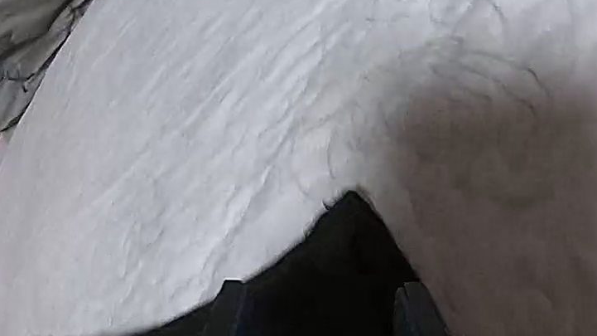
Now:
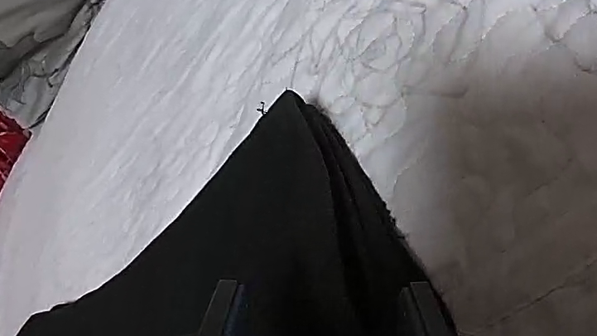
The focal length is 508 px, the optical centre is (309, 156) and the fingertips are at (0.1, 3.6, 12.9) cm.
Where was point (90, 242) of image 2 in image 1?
[78, 277]
